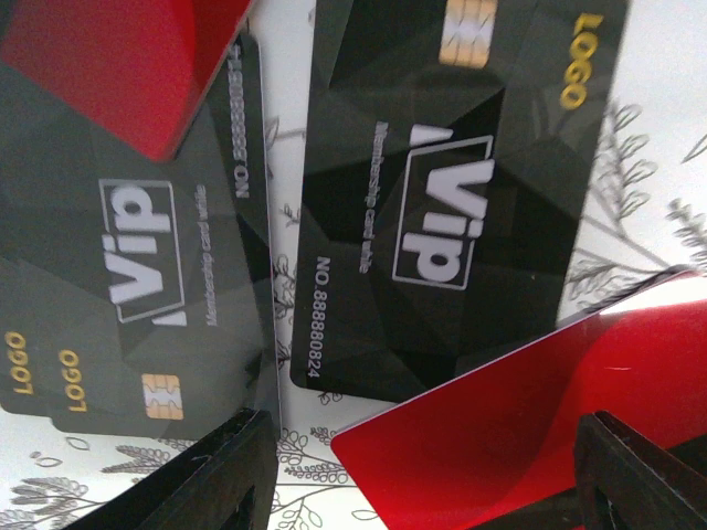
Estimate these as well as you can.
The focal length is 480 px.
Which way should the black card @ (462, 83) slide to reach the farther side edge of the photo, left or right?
Left

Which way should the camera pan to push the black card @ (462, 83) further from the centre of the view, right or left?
Left

